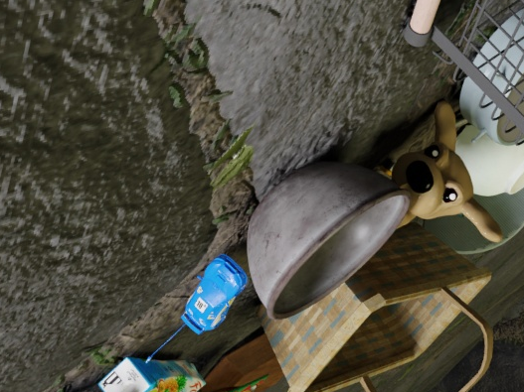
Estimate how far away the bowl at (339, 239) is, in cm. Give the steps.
Endpoints: (265, 312), (402, 187)
True span ≈ 14.4 cm
Span in the image = √((402 − 265)² + (312 − 187)²) = 185 px
Focal length ≈ 910 px
Distance from the camera = focal length × true span ÷ span in the image = 910 × 14.4 ÷ 185 = 70.8 cm
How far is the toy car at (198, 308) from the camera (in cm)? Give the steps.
Endpoints: (221, 254), (151, 360)
True span ≈ 9.9 cm
Span in the image = √((221 − 151)² + (360 − 254)²) = 127 px
Distance from the camera = focal length × true span ÷ span in the image = 910 × 9.9 ÷ 127 = 70.9 cm
